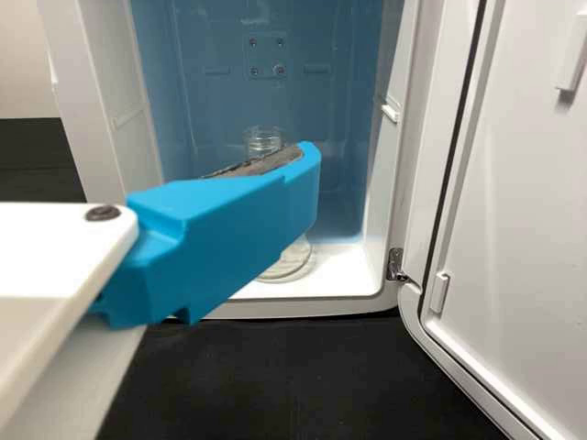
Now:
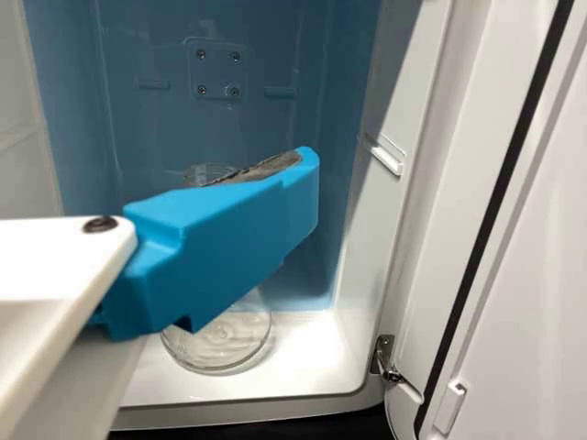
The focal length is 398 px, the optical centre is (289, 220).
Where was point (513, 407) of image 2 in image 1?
[476, 281]
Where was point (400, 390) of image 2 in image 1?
[406, 287]
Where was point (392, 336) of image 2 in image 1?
[400, 249]
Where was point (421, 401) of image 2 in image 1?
[420, 292]
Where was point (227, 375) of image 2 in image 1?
[278, 283]
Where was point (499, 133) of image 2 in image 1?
[454, 81]
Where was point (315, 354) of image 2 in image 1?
[346, 272]
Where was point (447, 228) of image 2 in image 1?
[428, 156]
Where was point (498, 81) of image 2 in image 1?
[451, 44]
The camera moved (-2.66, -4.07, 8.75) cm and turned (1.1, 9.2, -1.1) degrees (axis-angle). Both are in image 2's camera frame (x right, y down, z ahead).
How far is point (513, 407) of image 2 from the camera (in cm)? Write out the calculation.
Same point in image 1: (476, 281)
Lens distortion: small
Corrected for the turn = (476, 281) rotated by (-1.1, -9.2, 1.1) degrees = (402, 288)
Shift in y = 288 - 407 = -119 px
Pixels from centre = 288 - 220 = 68 px
Depth = (focal length × move down - pixels from centre × move ahead) / shift = (398 × (-4.07) - 68 × 8.75) / (-119) = (-1619.86 - 595) / (-119) = -2214.86 / (-119) = 18.6 cm
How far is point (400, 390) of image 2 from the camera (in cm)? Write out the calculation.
Same point in image 1: (406, 287)
Lens distortion: small
Corrected for the turn = (406, 287) rotated by (-1.1, -9.2, 1.1) degrees = (338, 294)
Shift in y = 294 - 390 = -96 px
Pixels from centre = 294 - 220 = 74 px
Depth = (focal length × move down - pixels from centre × move ahead) / shift = (398 × (-4.07) - 74 × 8.75) / (-96) = (-1619.86 - 647.5) / (-96) = -2267.36 / (-96) = 23.6 cm
